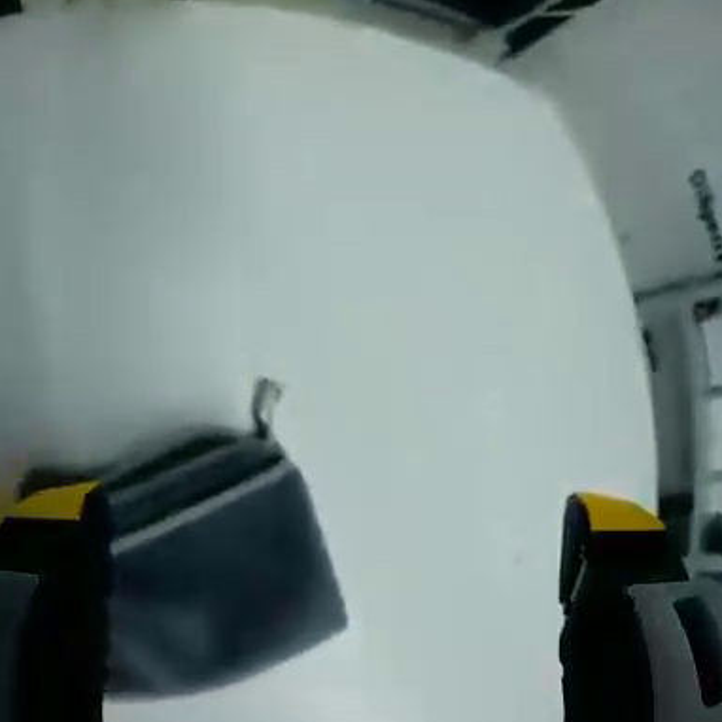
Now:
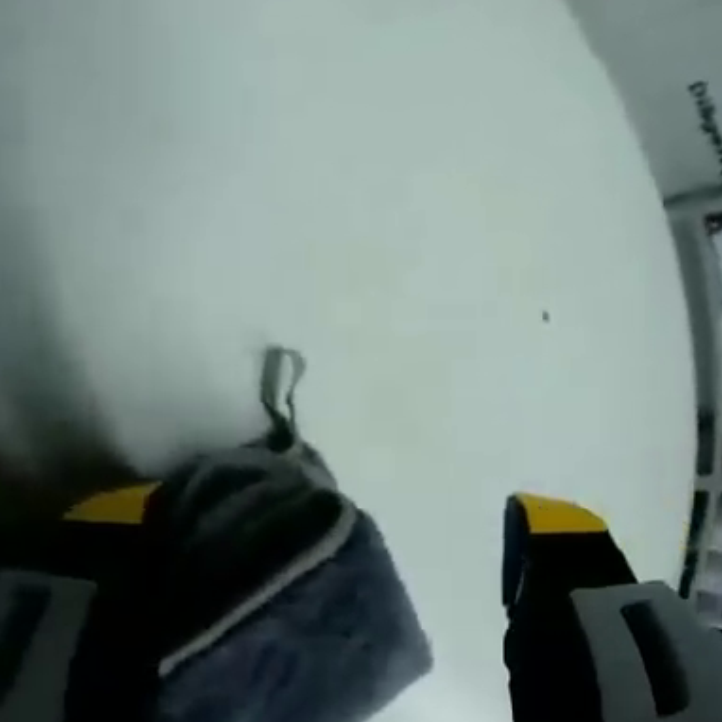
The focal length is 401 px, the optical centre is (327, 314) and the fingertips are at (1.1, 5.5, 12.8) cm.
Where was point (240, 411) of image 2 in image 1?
[230, 417]
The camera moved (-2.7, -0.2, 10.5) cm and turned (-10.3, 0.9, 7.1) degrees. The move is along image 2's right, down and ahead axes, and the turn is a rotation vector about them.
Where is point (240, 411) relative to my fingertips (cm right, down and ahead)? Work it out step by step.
Match in image 1: (230, 417)
Lens distortion: too large to triangulate
Depth by eye ≈ 17.3 cm
Right of the camera ≈ -3.9 cm
Down from the camera ≈ 4.3 cm
From the fingertips = (right, down, depth) - fingertips = (-3.9, 4.3, 17.3) - (1.1, 5.5, 12.8) = (-5.0, -1.2, 4.5) cm
Between the fingers? no
